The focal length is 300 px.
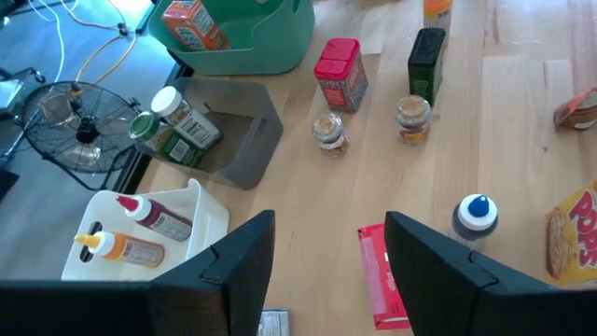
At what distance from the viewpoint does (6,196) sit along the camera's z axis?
85.94 inches

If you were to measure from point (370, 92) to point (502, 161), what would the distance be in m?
0.196

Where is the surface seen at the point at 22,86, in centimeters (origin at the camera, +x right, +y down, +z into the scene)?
(-243.5, -74.0, 261.5)

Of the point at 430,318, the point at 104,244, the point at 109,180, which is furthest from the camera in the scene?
the point at 109,180

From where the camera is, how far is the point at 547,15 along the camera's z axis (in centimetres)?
40.5

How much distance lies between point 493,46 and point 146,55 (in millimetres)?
2582

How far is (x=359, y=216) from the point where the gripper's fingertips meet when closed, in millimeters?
274

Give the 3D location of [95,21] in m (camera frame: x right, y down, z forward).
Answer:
(-2.050, -1.494, 2.977)

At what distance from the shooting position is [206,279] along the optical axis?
60mm

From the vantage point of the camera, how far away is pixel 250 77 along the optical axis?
1.819ft

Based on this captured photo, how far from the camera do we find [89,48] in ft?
9.104

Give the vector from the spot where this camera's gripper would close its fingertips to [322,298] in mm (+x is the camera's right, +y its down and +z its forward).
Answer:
(14, 127, 237)

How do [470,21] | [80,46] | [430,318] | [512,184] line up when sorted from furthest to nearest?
[80,46] > [470,21] > [512,184] > [430,318]

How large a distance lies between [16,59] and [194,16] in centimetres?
405.2

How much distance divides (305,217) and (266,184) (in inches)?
3.28

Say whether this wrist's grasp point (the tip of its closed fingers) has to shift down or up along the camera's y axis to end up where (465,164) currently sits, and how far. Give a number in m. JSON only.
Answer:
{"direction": "up", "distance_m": 0.026}

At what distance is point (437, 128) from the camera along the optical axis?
38.9 centimetres

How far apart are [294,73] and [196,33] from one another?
178 mm

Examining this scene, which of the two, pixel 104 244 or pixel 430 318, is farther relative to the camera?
pixel 104 244

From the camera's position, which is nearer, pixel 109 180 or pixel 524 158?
pixel 524 158

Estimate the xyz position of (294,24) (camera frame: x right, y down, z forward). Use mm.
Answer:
(-11, -225, 464)

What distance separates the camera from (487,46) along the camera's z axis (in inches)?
16.38

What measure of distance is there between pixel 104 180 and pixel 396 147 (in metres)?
1.986

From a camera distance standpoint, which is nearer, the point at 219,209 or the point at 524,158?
the point at 524,158

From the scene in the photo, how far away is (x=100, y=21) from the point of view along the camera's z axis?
115.53 inches

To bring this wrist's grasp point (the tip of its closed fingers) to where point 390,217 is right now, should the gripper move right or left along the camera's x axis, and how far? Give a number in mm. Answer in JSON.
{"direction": "right", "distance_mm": 20}

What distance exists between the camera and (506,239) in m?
0.310
